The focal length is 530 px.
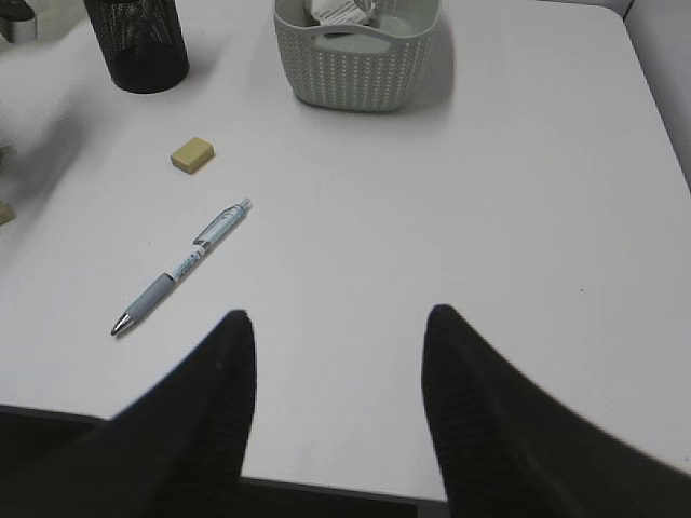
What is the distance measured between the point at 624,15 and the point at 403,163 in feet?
1.316

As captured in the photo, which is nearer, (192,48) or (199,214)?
(199,214)

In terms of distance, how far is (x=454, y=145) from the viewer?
494 millimetres

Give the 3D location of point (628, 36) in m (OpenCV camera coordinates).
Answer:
(0.326, -0.235, 0.619)

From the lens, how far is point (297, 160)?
0.474 meters

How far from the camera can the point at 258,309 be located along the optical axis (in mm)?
381

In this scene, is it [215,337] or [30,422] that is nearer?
[215,337]

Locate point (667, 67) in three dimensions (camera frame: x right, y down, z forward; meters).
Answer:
(0.335, -0.180, 0.560)

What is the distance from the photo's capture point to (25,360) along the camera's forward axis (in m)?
0.352

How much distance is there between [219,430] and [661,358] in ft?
1.213

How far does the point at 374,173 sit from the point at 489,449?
0.400 meters

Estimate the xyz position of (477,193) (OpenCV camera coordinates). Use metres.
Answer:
(0.112, -0.039, 0.457)

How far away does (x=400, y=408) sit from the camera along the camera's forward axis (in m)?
0.341

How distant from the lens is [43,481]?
0.062 meters

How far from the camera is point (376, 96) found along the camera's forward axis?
49.5 cm

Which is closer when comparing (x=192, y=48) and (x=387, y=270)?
(x=387, y=270)

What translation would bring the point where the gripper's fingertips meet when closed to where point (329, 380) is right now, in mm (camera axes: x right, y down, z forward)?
(-11, 68, 229)

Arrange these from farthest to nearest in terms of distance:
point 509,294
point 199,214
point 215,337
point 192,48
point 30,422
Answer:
1. point 192,48
2. point 199,214
3. point 509,294
4. point 30,422
5. point 215,337

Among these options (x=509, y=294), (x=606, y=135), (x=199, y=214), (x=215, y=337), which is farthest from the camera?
(x=606, y=135)

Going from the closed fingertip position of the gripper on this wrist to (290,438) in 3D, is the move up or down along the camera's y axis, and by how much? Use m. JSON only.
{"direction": "down", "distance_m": 0.097}

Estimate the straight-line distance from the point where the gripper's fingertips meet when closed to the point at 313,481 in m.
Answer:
0.226

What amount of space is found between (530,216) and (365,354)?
189 mm

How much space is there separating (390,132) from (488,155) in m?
0.094

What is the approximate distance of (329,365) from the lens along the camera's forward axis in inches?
14.04

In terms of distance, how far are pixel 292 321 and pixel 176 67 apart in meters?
0.301

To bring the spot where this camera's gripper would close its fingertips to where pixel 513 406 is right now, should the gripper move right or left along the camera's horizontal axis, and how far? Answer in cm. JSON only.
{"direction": "right", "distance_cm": 2.6}

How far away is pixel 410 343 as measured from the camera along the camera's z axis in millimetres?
368
